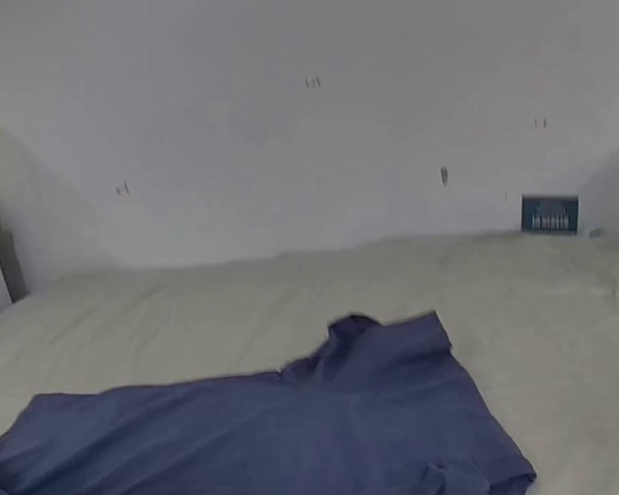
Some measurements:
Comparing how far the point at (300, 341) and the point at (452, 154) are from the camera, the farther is the point at (452, 154).
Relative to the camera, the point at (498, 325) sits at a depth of 52 centimeters.
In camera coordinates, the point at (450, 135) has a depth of 103 centimeters.
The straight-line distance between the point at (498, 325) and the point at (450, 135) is 66 centimeters.
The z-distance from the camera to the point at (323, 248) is 117 centimeters.
